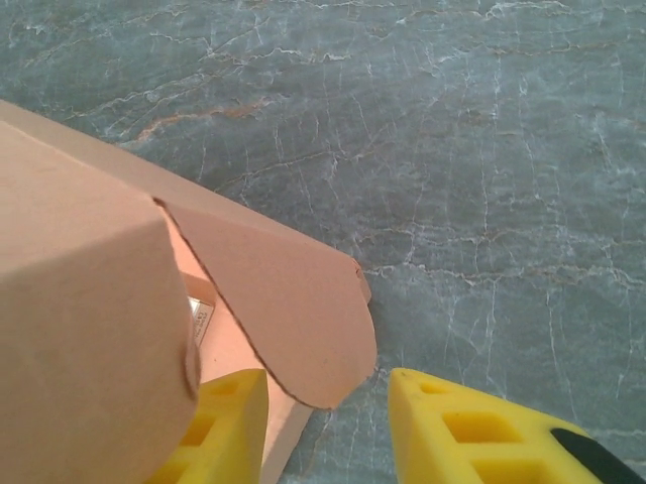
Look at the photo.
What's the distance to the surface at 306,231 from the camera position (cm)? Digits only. 20.2
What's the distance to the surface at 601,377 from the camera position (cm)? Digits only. 15.3
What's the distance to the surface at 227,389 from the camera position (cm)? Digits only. 8.0
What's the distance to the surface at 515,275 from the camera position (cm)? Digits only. 17.2
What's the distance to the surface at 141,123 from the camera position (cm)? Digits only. 25.3
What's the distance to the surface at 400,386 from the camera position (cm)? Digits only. 8.0
